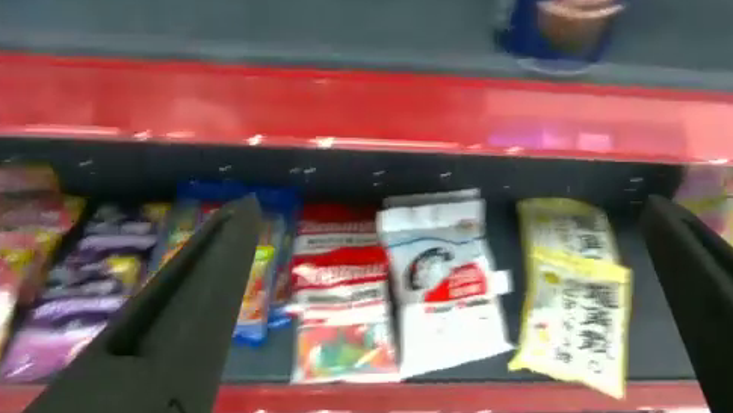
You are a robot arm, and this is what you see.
Input: Quick check: how far is the point at 179,156 from the point at 694,83, in cm?
Output: 62.6 cm
Input: what is distance of the point at 179,156 to the camera
In cm, please.
Output: 71.7 cm
Input: Length of the straight line joining the point at 420,344 and the point at 53,295, in cm?
Output: 44.9 cm
Input: Find the real distance, not the image one, between the point at 372,165 and the point at 368,247. In cm, please.
Output: 12.8 cm
Input: Camera distance of the point at 420,344, in cm?
Output: 59.0 cm
